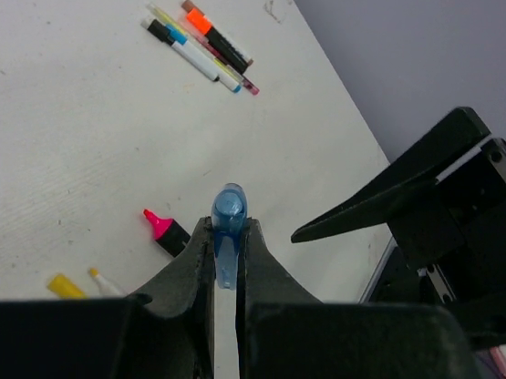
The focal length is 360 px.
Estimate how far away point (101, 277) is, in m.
0.29
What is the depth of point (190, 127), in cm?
41.0
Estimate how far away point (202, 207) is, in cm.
38.4
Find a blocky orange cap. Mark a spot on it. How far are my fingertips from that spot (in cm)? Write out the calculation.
Where the fingertips would meet: pixel (236, 221), depth ≈ 14.8 cm
Blocky orange cap: pixel (201, 19), depth ≈ 46.7 cm
Forward = object depth - fingertip depth = 46.7 - 14.8 = 31.9 cm
Right of the fingertips ≈ -6.5 cm
Down from the fingertips ≈ -21.4 cm
Distance = √(forward² + right² + down²) = √(31.9² + (-6.5)² + (-21.4)²) = 39.0 cm
